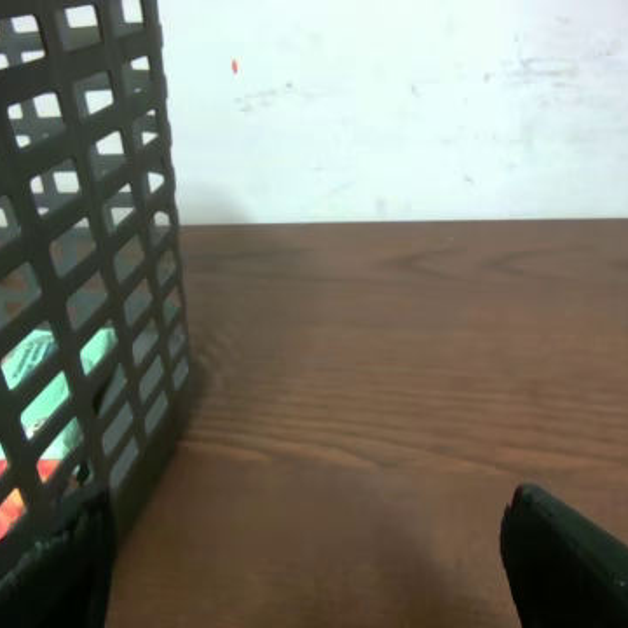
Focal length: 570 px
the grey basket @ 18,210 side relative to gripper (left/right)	left
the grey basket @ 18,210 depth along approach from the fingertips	10 centimetres
